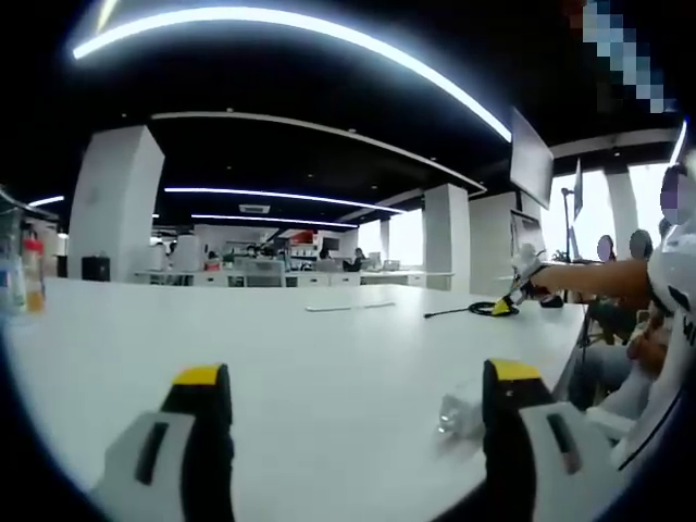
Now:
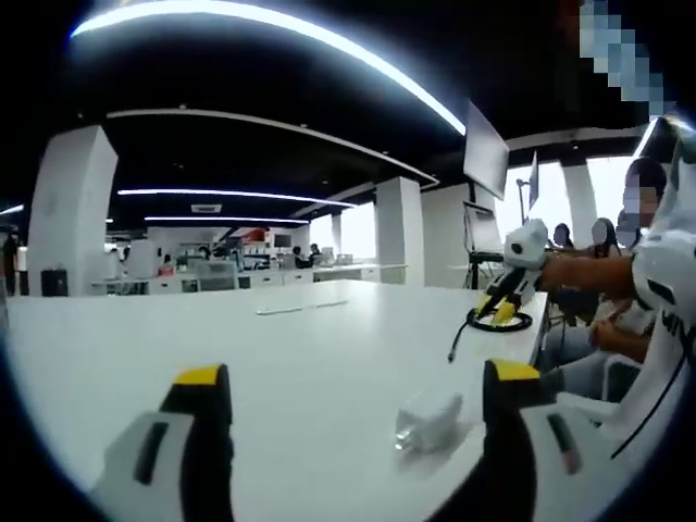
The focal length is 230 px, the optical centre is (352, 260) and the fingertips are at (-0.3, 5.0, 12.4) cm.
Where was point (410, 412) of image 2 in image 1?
[456, 397]
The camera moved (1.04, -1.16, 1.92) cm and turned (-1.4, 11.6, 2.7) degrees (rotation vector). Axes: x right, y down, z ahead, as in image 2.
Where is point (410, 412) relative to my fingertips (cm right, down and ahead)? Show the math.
Same point in image 1: (456, 397)
Lens distortion: too large to triangulate
Depth ≈ 13.4 cm
Right of the camera ≈ 4.2 cm
Down from the camera ≈ 10.9 cm
From the fingertips = (right, down, depth) − fingertips = (4.2, 10.9, 13.4) − (-0.3, 5.0, 12.4) = (4.5, 5.9, 1.0) cm
Between the fingers? no
